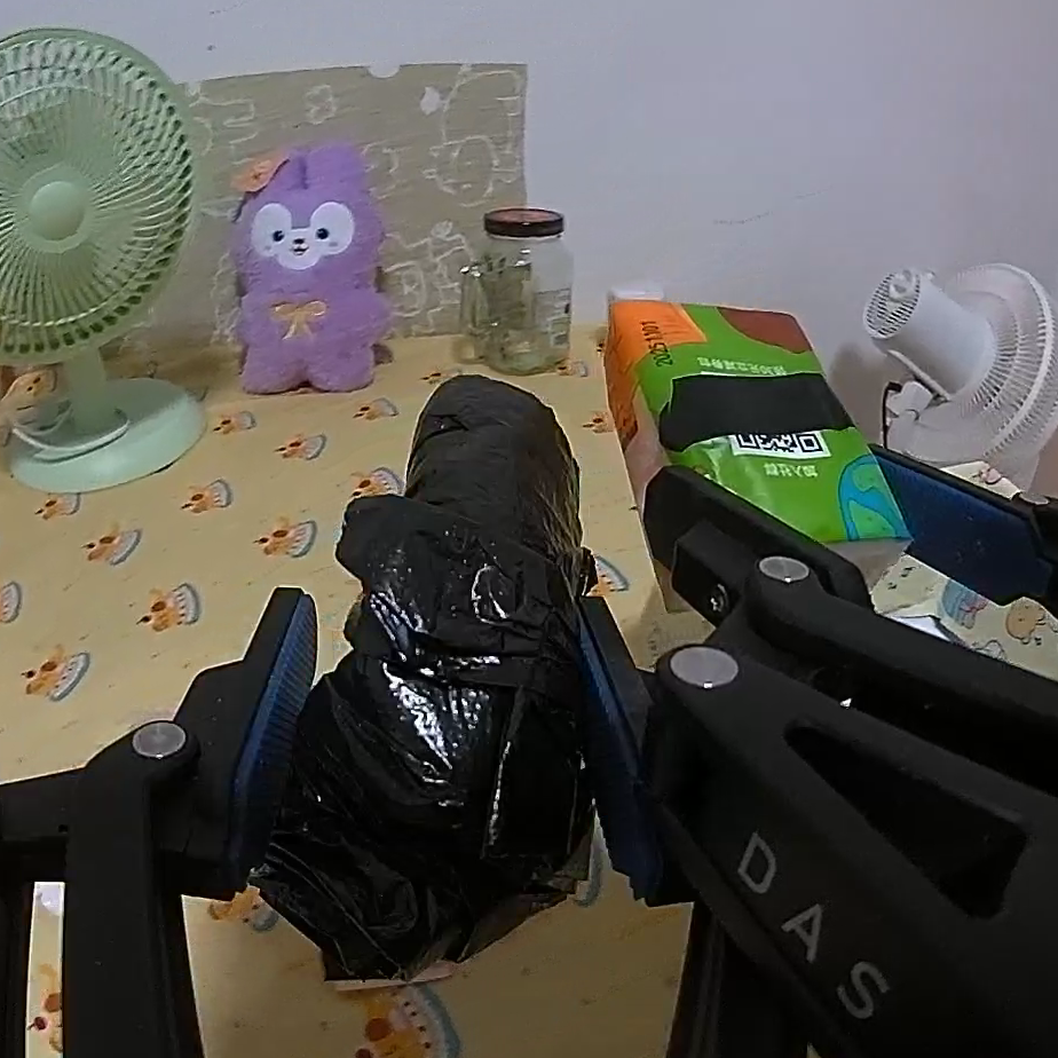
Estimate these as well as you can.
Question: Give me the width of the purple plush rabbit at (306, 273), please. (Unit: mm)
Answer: about 122 mm

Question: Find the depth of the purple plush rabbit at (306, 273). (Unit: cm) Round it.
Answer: about 58 cm

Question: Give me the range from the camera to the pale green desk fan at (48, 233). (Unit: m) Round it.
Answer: about 0.36 m

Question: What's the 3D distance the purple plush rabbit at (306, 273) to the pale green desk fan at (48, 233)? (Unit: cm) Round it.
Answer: about 25 cm

